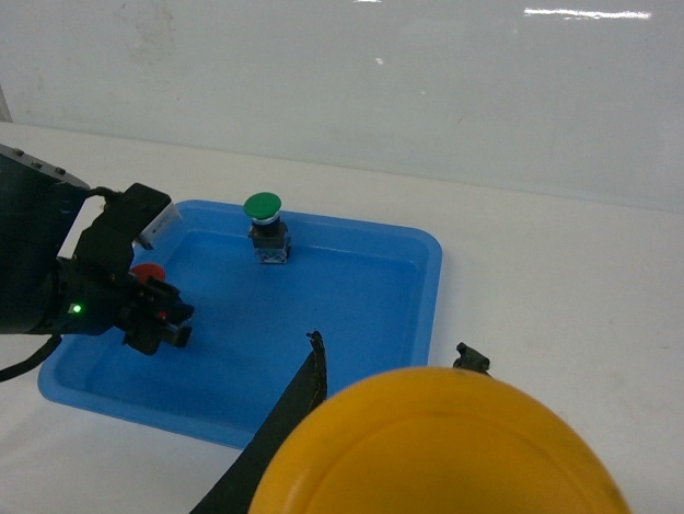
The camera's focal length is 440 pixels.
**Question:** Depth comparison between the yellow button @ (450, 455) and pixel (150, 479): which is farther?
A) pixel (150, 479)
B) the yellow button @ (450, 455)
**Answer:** A

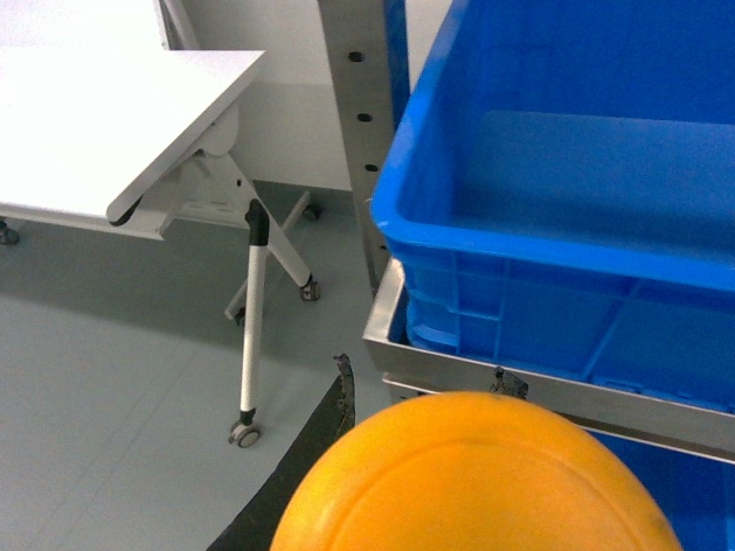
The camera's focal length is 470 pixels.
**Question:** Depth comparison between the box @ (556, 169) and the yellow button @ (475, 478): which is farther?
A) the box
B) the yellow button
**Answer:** A

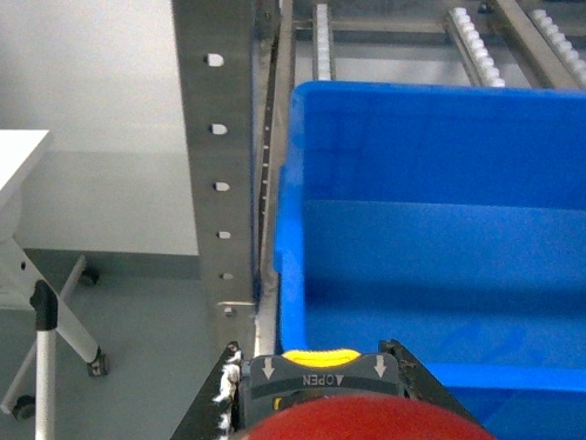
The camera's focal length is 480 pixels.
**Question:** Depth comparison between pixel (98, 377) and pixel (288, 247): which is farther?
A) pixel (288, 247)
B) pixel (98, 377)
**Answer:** B

